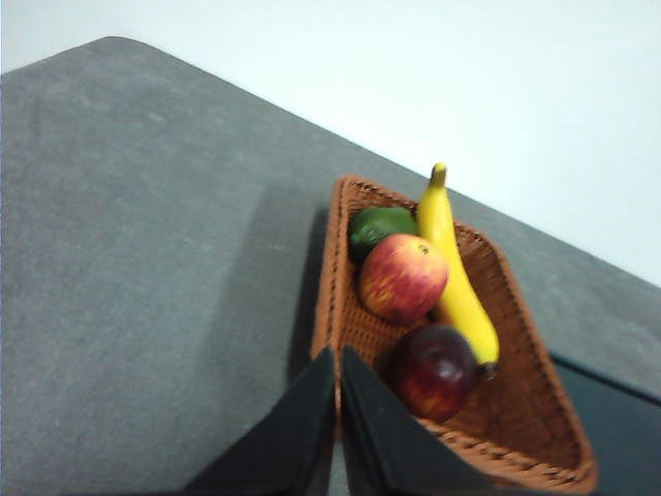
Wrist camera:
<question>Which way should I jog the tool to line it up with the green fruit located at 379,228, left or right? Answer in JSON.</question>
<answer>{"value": "right"}</answer>
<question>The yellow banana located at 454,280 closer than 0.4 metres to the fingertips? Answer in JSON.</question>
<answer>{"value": true}</answer>
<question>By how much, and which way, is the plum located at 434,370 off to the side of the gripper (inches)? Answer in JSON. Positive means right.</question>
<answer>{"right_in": 2.4}</answer>
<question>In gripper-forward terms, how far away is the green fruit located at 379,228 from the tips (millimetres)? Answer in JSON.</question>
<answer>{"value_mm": 296}</answer>
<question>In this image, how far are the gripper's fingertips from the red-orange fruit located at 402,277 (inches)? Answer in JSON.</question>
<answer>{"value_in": 9.6}</answer>
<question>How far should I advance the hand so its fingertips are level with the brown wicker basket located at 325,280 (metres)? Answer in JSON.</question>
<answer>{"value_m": 0.185}</answer>
